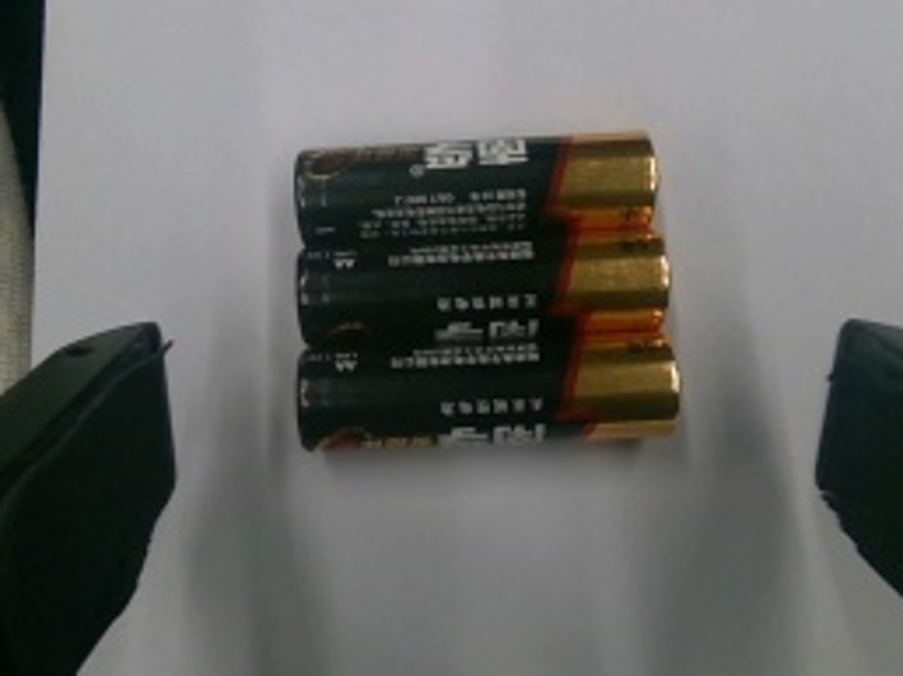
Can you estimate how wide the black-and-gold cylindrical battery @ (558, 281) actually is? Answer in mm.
13 mm
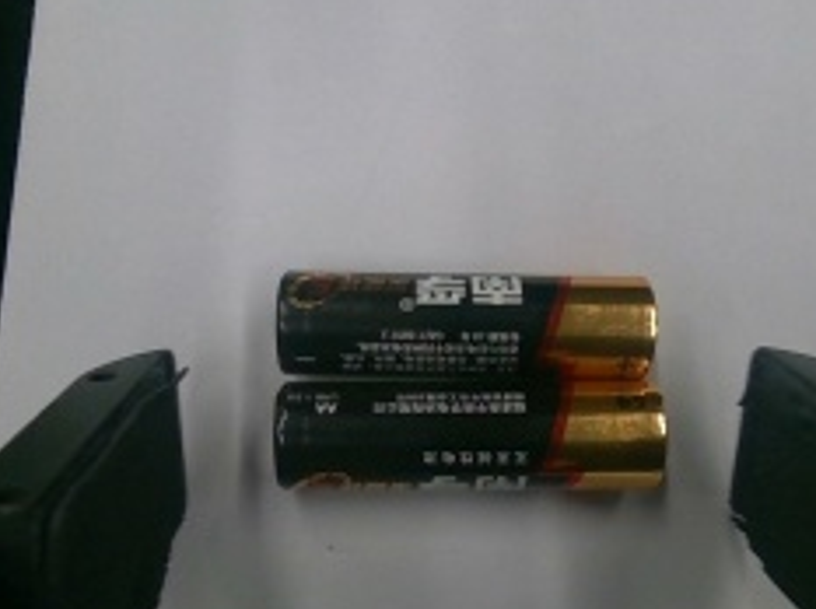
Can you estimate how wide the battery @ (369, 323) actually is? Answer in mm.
13 mm
